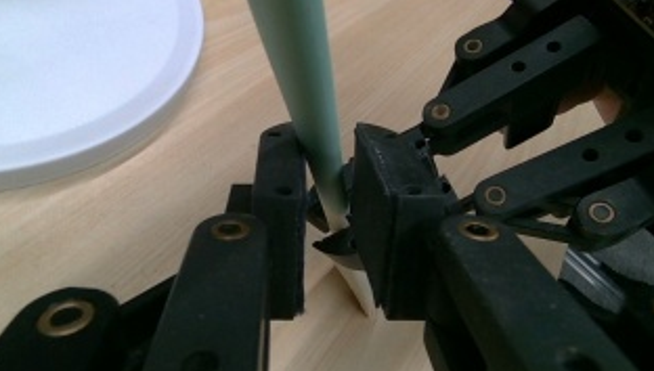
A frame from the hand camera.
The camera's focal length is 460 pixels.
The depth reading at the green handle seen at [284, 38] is 6.5 cm.
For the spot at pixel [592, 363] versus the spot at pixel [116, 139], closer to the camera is the spot at pixel [592, 363].
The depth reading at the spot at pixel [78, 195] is 17.1 cm.
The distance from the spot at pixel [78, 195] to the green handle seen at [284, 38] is 14.1 cm.
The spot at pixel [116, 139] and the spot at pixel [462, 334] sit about 15.5 cm from each other.
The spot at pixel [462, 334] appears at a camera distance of 7.5 cm.
